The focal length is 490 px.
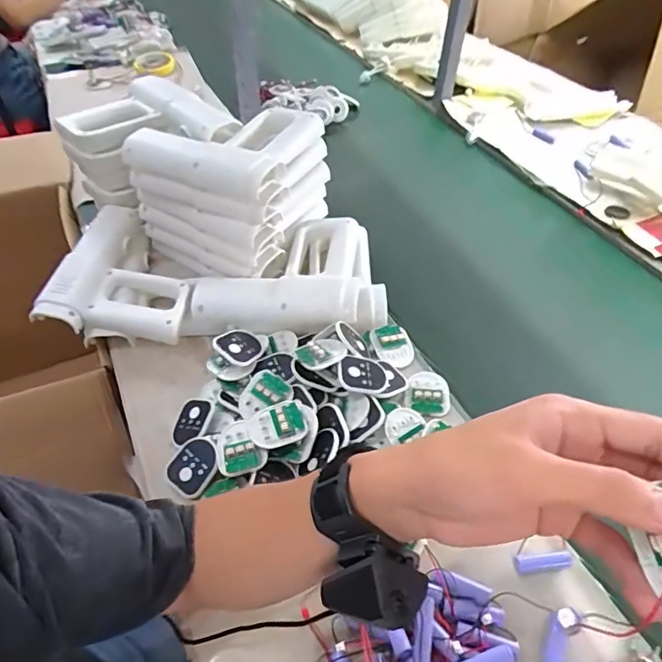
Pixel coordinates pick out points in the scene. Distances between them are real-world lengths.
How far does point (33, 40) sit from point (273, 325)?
1.333m

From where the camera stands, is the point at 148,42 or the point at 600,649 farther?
the point at 148,42

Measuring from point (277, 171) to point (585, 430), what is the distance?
1.512 feet

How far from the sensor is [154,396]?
1.920ft

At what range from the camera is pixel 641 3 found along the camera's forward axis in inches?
60.84

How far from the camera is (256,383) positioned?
1.734 ft

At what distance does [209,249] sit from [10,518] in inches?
17.36

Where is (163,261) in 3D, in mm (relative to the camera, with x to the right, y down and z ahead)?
(-249, -103, 727)

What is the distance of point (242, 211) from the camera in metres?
0.590

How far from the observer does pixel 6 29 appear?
5.155 feet

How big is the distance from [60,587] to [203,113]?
59.5cm

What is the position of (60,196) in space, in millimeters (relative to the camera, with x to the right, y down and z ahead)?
(-464, -230, 838)

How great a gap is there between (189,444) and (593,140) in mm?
935

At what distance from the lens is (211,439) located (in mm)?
510

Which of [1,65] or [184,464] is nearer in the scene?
[184,464]

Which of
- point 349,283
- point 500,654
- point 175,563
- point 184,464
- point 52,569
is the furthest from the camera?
point 349,283

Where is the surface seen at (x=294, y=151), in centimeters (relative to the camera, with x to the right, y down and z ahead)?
(-4.8, -23.9, 65.2)

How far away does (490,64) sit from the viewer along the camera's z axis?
1.172 meters

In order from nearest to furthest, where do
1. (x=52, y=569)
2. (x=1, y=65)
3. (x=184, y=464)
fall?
(x=52, y=569) < (x=184, y=464) < (x=1, y=65)

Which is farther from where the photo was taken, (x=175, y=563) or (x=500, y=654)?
(x=500, y=654)

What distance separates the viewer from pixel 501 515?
8.74 inches

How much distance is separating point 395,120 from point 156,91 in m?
0.582

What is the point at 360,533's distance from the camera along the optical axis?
0.894 ft
